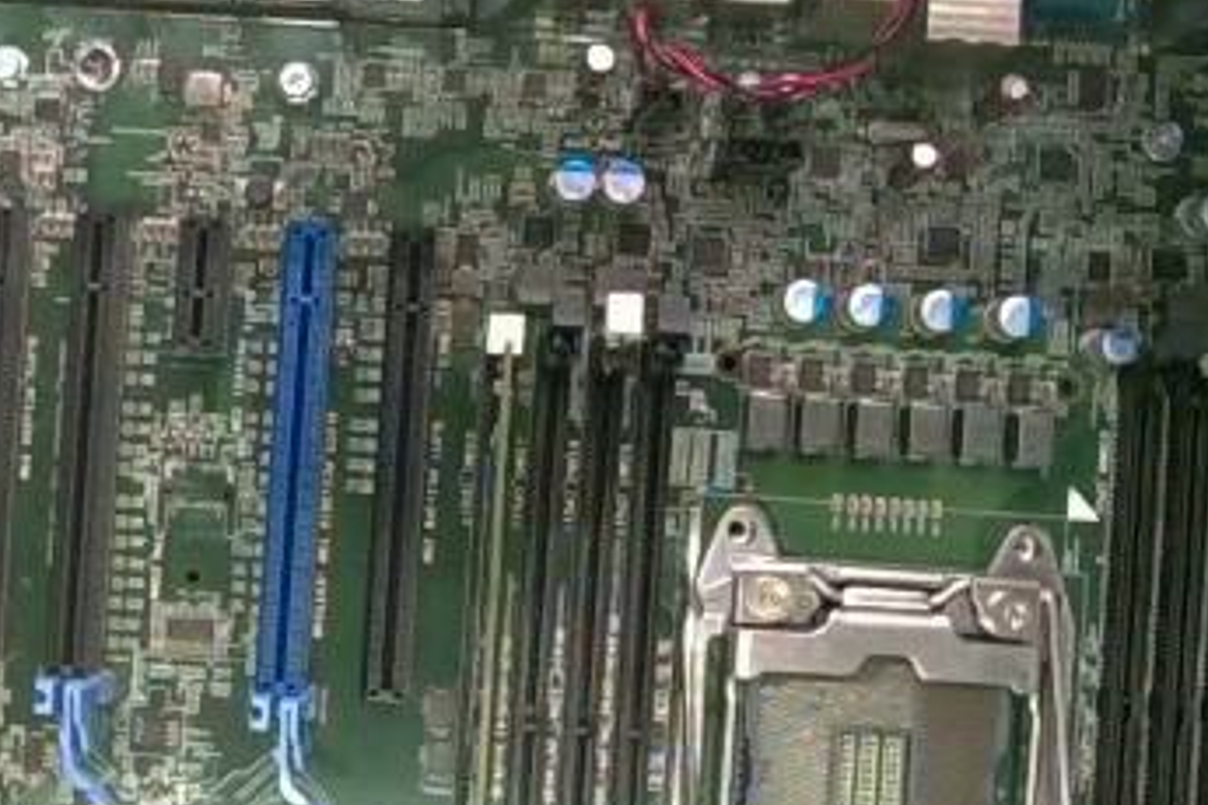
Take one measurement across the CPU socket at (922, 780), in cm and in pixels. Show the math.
Physical size ≈ 7.5 cm
Edges: (689, 768), (1071, 789)
Size in the image = √((1071 − 689)² + (789 − 768)²) = 383 px
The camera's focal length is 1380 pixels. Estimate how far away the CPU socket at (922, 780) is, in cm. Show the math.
Distance = focal length × physical size ÷ size in the image = 1380 × 7.5 ÷ 383 = 27.0 cm
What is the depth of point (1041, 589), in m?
0.265
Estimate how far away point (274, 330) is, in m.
0.273
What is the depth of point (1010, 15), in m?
0.242
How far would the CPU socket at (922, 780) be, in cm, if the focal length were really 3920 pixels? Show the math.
Distance = focal length × physical size ÷ size in the image = 3920 × 7.5 ÷ 383 = 76.8 cm
